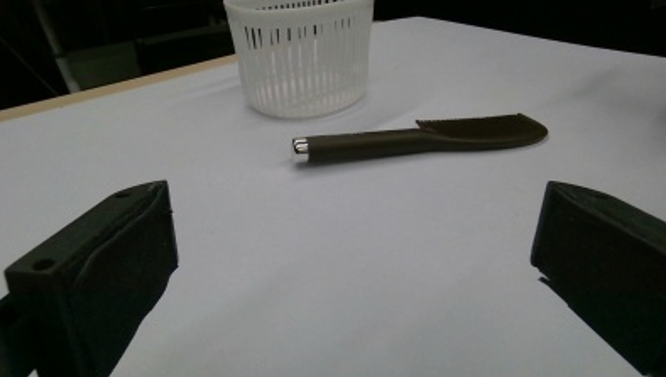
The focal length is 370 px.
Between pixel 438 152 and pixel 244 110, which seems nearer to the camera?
pixel 438 152

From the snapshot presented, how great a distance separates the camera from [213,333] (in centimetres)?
15.9

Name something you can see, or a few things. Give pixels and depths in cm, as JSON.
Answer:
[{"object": "comb", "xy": [418, 137], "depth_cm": 28.1}]

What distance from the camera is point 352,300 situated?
0.174m

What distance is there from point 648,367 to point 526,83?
0.410 meters

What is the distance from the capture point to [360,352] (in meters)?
0.152

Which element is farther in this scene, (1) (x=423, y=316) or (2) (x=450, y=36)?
(2) (x=450, y=36)

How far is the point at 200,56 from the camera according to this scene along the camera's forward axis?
48.16 inches

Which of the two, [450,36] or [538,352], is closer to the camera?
[538,352]

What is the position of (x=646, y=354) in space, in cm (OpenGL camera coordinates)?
(5.4, -2.9, -6.3)

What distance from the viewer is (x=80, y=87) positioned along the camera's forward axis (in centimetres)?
145.6

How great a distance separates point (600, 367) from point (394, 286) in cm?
8.8

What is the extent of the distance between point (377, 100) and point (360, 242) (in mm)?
204

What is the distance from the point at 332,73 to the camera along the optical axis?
12.53 inches

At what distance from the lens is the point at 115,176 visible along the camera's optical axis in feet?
0.846

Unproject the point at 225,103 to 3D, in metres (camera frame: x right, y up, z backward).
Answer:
(-0.107, 0.084, -0.364)

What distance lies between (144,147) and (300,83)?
13.7 centimetres

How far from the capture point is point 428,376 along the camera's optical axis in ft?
0.473
